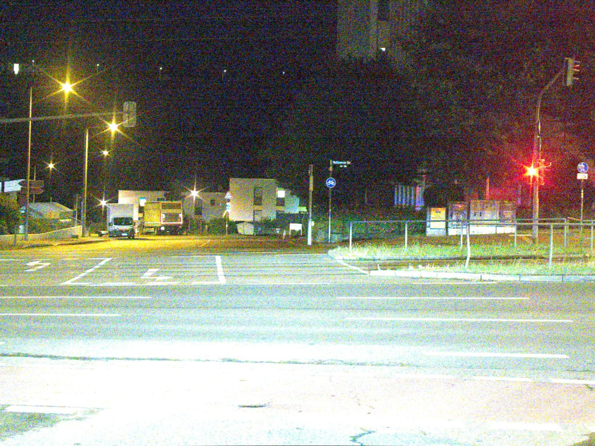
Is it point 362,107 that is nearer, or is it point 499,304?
point 499,304

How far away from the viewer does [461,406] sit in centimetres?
1008

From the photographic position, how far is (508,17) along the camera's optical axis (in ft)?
171

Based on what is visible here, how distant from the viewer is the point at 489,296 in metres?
20.6

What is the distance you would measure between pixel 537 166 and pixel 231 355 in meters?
39.1

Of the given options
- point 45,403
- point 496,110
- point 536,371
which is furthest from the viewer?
point 496,110

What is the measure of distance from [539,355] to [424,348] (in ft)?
4.17

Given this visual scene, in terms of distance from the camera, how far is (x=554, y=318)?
57.5 ft

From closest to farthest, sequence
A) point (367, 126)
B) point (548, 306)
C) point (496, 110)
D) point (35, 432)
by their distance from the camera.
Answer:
point (35, 432) < point (548, 306) < point (496, 110) < point (367, 126)

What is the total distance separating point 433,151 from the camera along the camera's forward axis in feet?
177

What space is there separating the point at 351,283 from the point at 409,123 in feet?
118

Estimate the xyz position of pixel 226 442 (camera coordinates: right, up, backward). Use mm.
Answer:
(-469, -1436, -8376)

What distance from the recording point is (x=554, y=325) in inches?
653

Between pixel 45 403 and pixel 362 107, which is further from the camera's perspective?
pixel 362 107

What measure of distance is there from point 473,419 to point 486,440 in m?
0.90

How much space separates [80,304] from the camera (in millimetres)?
19005

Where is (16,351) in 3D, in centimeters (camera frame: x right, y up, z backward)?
(-290, -132, -1313)

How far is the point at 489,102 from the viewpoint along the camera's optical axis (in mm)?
52281

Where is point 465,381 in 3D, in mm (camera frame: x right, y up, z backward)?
(1517, -1425, -11553)

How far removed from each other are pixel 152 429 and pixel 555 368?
17.5ft

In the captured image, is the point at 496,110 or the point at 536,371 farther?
the point at 496,110

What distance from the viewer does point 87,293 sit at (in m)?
21.5

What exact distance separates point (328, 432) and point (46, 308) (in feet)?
33.8
